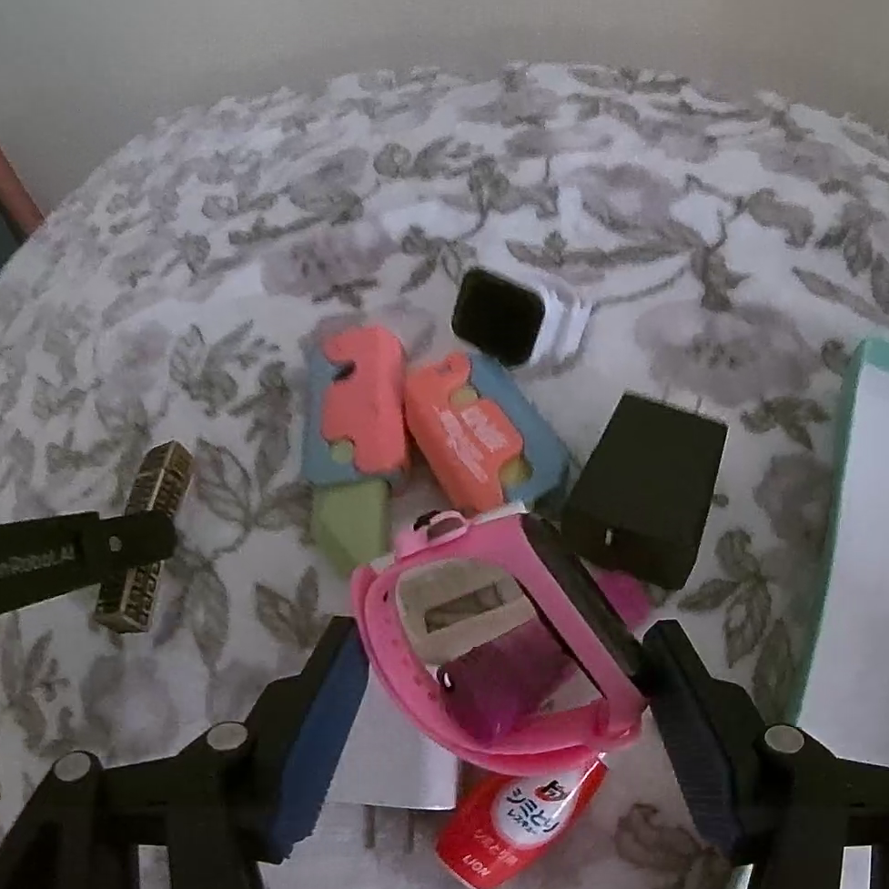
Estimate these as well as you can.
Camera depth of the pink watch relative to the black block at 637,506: closer.
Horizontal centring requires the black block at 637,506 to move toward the left.
